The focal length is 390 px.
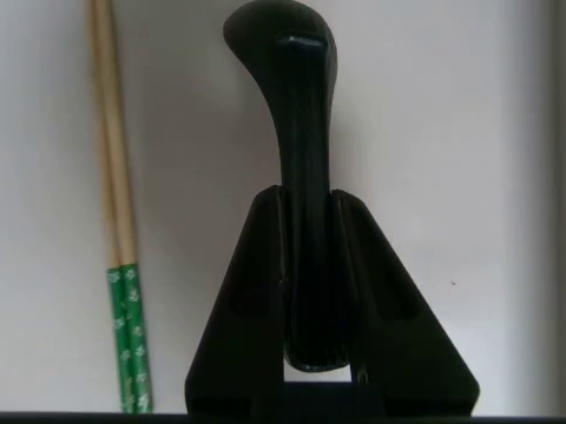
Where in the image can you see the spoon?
(283,71)

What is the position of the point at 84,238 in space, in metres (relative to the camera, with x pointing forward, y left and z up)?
(0.200, 0.104, -0.014)

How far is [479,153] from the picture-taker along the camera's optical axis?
8.02 inches

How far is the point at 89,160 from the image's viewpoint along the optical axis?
202 mm

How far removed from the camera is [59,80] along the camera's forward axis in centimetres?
20.0

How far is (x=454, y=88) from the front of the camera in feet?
0.65

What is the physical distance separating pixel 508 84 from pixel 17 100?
25.5 cm

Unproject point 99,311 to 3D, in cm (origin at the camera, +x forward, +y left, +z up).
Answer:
(19.9, 9.6, -5.2)

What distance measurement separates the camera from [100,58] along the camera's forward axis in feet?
0.65

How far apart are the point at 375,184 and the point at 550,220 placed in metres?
0.09

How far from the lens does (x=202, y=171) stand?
8.05 inches

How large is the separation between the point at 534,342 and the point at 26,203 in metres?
0.27

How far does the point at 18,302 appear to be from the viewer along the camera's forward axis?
195 mm

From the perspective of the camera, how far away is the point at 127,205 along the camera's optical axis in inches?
7.85
